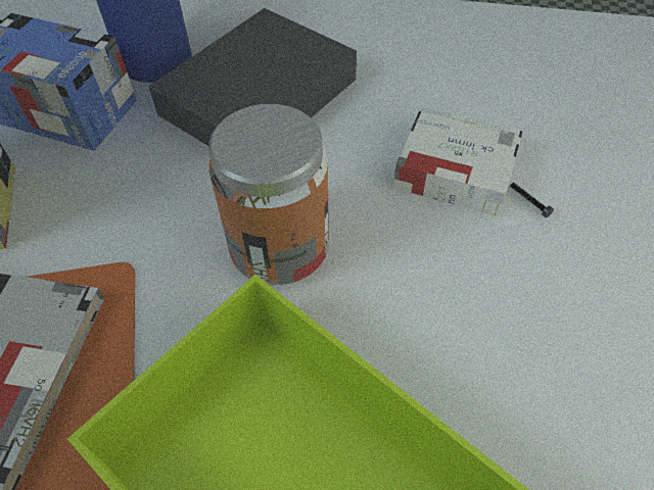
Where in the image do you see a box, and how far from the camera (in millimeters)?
[254,75], 516 millimeters

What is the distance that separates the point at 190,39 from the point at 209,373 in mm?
374

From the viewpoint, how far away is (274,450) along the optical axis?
0.352m

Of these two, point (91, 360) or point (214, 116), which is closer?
point (91, 360)

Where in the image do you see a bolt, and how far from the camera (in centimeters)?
(532, 200), 46.3 centimeters

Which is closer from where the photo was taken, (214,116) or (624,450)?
(624,450)

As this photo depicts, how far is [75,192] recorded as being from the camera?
483 mm

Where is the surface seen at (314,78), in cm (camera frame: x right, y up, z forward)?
(-1.1, 14.5, 51.2)

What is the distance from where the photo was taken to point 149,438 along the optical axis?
0.358 m

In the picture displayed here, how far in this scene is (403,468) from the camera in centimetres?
34.5

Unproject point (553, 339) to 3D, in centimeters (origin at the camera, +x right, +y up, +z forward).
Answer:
(15.3, -6.4, 39.9)

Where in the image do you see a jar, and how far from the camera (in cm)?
[272, 191], 34.5 cm

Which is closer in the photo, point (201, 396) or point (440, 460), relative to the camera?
point (440, 460)

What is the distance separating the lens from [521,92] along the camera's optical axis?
549 millimetres

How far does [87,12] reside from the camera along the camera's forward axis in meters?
0.636

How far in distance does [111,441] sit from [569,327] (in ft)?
0.992

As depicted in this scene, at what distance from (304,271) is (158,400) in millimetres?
129

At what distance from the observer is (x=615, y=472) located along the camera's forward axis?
0.347 metres

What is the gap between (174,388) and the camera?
1.188ft

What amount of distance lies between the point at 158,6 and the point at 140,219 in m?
0.193
